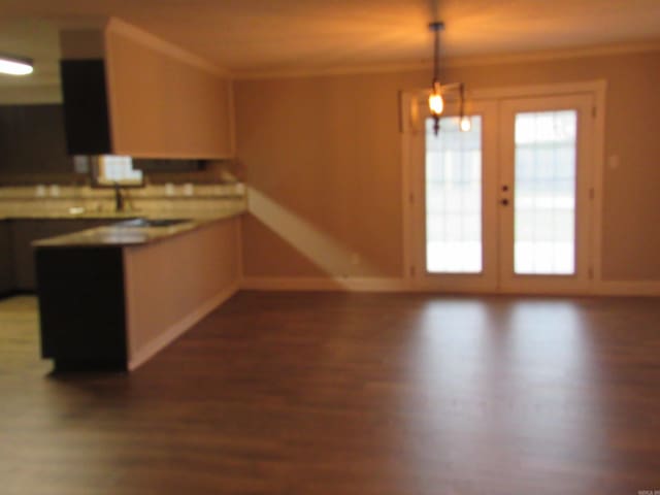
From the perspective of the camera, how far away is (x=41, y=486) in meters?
2.69

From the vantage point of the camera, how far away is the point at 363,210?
6.59 meters

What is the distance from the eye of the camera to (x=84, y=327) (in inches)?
164

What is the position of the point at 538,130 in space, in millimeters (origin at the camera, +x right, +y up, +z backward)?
(2140, 1199, -6055)

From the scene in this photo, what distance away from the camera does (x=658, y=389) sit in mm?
3609

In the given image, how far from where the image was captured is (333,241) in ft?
22.0

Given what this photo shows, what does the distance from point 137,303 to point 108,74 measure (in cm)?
164

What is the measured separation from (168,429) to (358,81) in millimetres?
4397

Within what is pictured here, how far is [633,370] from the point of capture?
3.94 metres

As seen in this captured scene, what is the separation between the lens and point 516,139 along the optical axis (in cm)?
609

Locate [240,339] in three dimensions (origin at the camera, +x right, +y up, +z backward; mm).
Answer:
(-742, -768, -4914)

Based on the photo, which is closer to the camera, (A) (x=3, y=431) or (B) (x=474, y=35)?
(A) (x=3, y=431)

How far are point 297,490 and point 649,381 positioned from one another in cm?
246

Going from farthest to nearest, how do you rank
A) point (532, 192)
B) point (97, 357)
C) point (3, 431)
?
point (532, 192) > point (97, 357) > point (3, 431)

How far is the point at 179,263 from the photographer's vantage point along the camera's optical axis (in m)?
5.11

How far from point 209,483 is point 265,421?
2.20 feet

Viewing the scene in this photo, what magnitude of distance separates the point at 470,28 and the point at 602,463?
339 cm

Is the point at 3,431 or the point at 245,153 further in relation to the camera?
the point at 245,153

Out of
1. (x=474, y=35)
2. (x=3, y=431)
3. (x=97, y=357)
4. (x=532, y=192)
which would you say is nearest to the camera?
(x=3, y=431)

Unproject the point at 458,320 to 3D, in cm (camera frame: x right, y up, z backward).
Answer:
(116, -66, -533)

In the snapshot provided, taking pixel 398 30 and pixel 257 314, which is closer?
pixel 398 30

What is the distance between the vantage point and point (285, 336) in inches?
196

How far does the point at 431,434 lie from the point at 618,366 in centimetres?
170
